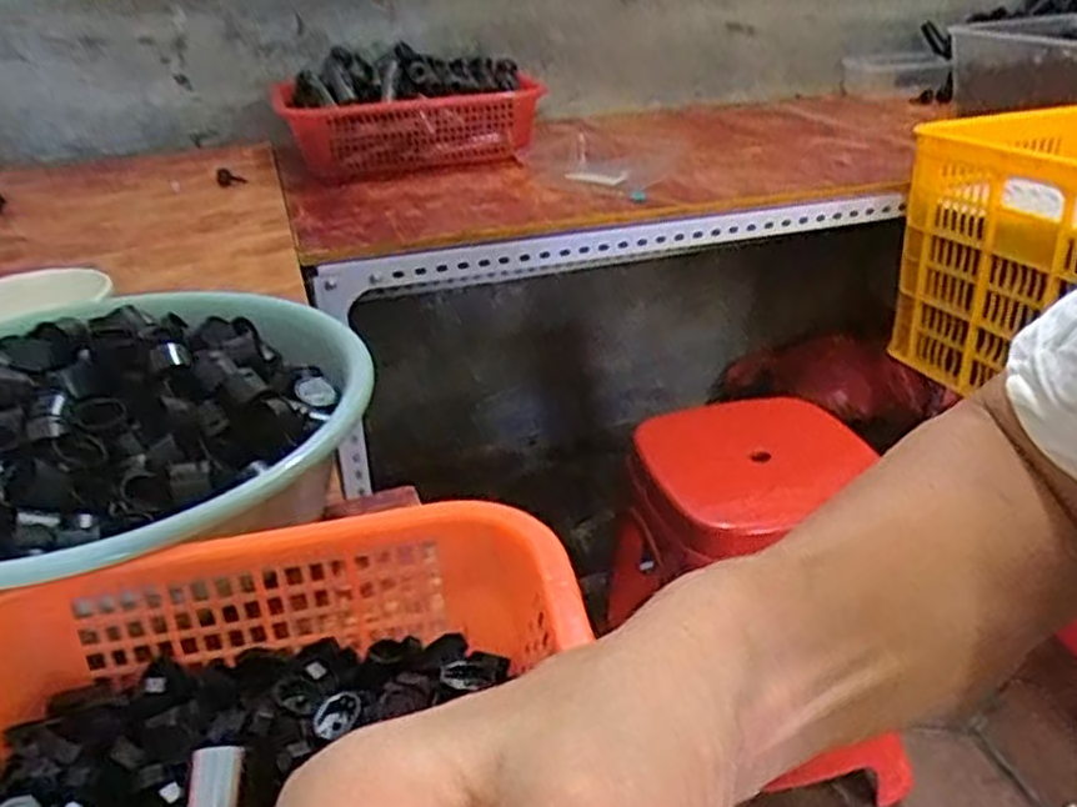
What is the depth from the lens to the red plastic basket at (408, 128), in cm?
130.1
